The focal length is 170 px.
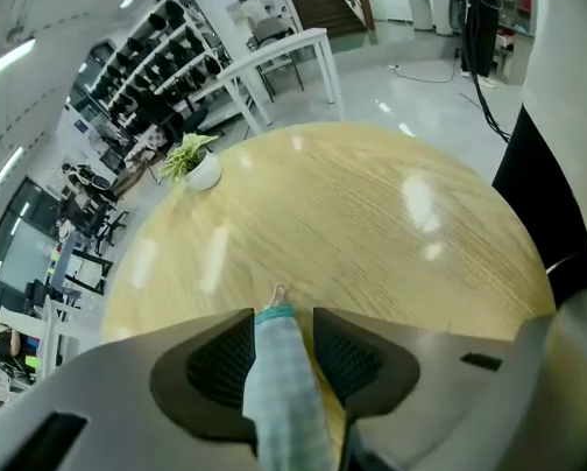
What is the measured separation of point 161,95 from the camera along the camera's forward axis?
5.288 ft

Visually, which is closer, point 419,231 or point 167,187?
point 419,231

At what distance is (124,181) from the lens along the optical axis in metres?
3.258

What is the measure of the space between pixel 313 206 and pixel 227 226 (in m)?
0.106

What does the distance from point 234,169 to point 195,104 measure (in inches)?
113.11

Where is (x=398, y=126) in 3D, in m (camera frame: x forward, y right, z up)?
(1.191, 0.887, 0.887)

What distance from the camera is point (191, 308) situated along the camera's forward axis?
0.551 ft

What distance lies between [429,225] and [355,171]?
8.9 centimetres

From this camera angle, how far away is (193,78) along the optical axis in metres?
1.567

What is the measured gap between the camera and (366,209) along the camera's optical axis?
0.151 metres

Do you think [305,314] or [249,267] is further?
[249,267]

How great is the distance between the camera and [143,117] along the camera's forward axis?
1.473 m

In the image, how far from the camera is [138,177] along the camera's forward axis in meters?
3.029

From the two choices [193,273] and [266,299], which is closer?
[266,299]

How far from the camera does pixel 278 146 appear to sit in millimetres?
244

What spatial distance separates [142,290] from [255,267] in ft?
0.677

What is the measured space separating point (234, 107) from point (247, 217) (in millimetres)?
2747

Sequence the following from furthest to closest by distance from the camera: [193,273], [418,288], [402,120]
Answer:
[402,120] → [193,273] → [418,288]

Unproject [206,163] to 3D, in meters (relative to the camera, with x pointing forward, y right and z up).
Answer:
(0.226, -0.126, 0.104)

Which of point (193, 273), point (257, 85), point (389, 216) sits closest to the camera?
point (389, 216)

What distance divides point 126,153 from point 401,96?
6.196 m

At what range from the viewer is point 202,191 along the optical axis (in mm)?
266

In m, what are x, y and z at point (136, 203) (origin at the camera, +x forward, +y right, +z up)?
(2.396, -2.733, 0.528)
